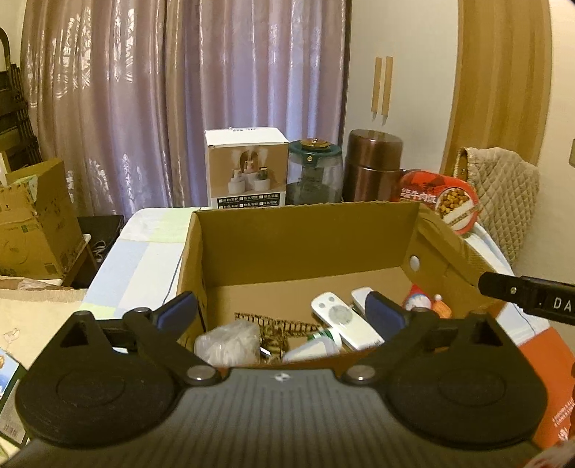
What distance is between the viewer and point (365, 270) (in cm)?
43.5

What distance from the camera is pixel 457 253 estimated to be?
30.7cm

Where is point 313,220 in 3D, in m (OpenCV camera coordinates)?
(0.035, -0.018, 0.361)

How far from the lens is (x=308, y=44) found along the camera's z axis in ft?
3.53

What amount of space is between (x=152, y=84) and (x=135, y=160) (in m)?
0.42

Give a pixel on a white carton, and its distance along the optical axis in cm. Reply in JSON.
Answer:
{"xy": [247, 167], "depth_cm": 42.5}

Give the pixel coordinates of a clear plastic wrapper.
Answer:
(228, 343)

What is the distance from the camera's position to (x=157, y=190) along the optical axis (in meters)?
1.37

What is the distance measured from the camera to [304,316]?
0.36 m

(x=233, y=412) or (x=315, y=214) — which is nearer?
(x=233, y=412)

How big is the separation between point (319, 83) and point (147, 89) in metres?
0.87

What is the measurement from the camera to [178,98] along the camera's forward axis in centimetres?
107.4

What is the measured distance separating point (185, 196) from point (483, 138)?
1339 millimetres

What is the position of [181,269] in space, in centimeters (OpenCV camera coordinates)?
(-9.6, 3.3, 23.4)

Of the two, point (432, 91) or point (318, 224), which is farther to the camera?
point (432, 91)

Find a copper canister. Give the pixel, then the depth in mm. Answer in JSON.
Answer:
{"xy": [373, 165], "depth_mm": 480}

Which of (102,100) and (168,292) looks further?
(102,100)

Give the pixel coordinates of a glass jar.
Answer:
(315, 171)

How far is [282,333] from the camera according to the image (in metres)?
0.32

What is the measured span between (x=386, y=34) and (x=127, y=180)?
56.24 inches

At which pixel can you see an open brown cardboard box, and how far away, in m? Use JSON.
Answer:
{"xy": [303, 244], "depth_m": 0.379}

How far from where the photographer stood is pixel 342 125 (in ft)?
4.29
